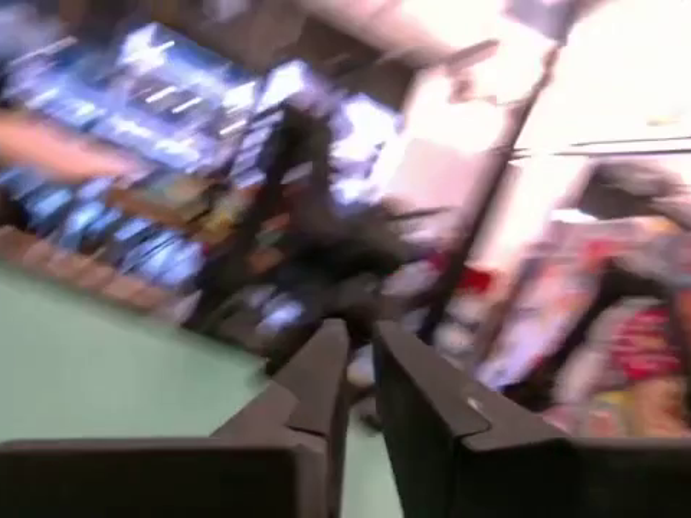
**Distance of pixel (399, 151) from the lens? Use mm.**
Looking through the camera, pixel (399, 151) is about 3715 millimeters away.

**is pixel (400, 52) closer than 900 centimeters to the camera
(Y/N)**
Y.

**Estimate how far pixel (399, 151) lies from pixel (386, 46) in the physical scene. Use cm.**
The straight-line distance between pixel (386, 46) and pixel (399, 151) is 83.1 centimeters.

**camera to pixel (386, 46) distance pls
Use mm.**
Looking through the camera, pixel (386, 46) is about 3691 millimeters away.

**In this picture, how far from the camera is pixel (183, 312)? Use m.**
Relative to the camera, pixel (183, 312) sits at a depth of 0.743 meters.

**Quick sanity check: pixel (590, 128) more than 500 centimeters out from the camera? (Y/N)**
N.

